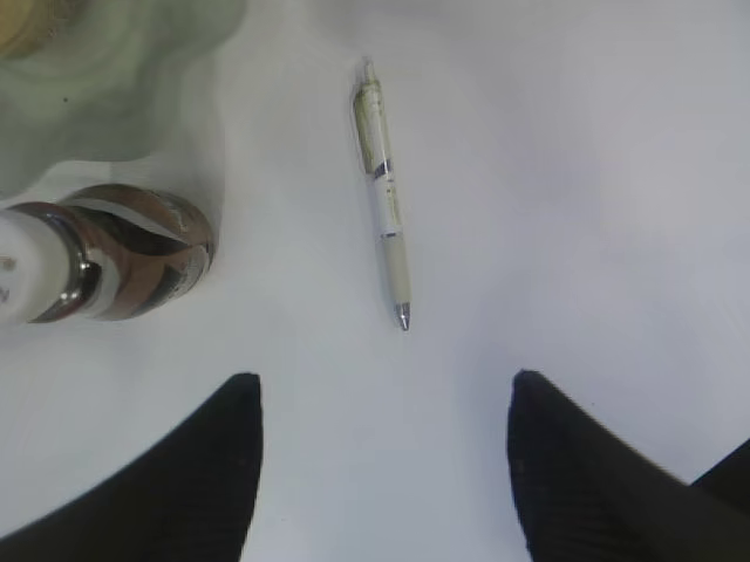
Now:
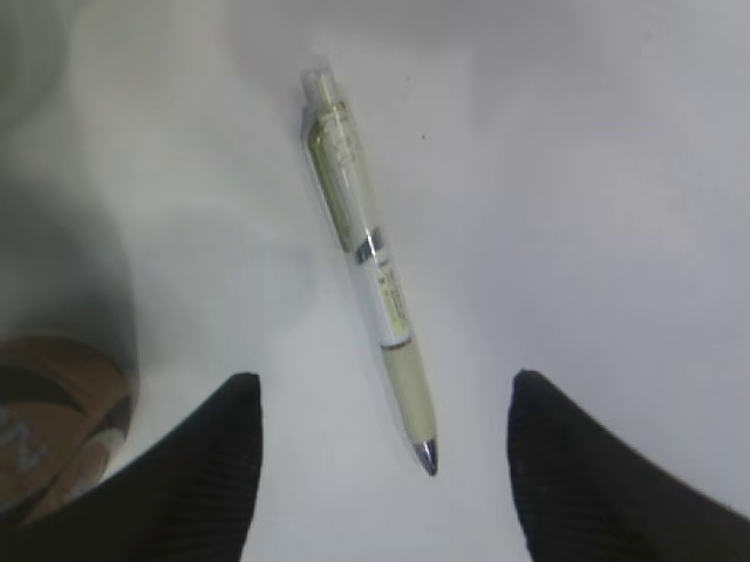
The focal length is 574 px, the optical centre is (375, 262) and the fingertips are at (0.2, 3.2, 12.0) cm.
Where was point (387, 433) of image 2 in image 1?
[376, 299]
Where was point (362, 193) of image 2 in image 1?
[383, 135]
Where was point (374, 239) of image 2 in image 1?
[387, 164]
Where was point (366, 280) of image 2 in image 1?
[377, 190]
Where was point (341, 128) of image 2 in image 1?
[375, 95]
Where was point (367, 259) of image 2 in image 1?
[380, 175]
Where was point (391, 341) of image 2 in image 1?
[388, 230]
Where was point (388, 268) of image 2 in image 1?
[393, 184]
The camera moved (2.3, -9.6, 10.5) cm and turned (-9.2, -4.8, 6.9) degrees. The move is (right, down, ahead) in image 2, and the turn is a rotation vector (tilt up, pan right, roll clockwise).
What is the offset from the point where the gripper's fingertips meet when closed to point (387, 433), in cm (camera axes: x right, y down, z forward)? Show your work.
Same point in image 1: (376, 299)
Lens distortion: small
With the camera's turn undone = (376, 299) rotated by (9.2, 4.8, -6.9) degrees = (423, 203)
Disparity in y = 203 − 433 = -230 px
Pixels from centre = 203 − 262 = -59 px
Depth = (focal length × move down − pixels from centre × move ahead) ÷ disparity = (574 × (-9.6) − (-59) × 10.5) ÷ (-230) = (-5510.4 − (-619.5)) ÷ (-230) = -4890.9 ÷ (-230) = 21.3 cm
Right of the camera = (x − centre x) × depth ÷ focal length = (387 − 375) × 21.3 ÷ 574 = 0.4 cm
Down from the camera = (y − centre y) × depth ÷ focal length = (433 − 262) × 21.3 ÷ 574 = 6.3 cm
Offset = (right, down, depth) − fingertips = (0.4, 6.3, 21.3) − (0.2, 3.2, 12.0) = (0.2, 3.1, 9.3) cm
Between the fingers? no
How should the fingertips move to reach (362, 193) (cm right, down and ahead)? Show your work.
Same point in image 1: (383, 135)
Lens distortion: small
With the camera's turn undone = (383, 135) rotated by (9.2, 4.8, -6.9) degrees = (411, 30)
Disparity in y = 30 − 193 = -163 px
Pixels from centre = 30 − 262 = -232 px
Depth = (focal length × move down − pixels from centre × move ahead) ÷ disparity = (574 × (-9.6) − (-232) × 10.5) ÷ (-163) = (-5510.4 − (-2436)) ÷ (-163) = -3074.4 ÷ (-163) = 18.9 cm
Right of the camera = (x − centre x) × depth ÷ focal length = (362 − 375) × 18.9 ÷ 574 = -0.4 cm
Down from the camera = (y − centre y) × depth ÷ focal length = (193 − 262) × 18.9 ÷ 574 = -2.3 cm
Offset = (right, down, depth) − fingertips = (-0.4, -2.3, 18.9) − (0.2, 3.2, 12.0) = (-0.6, -5.5, 6.9) cm
Between the fingers? no
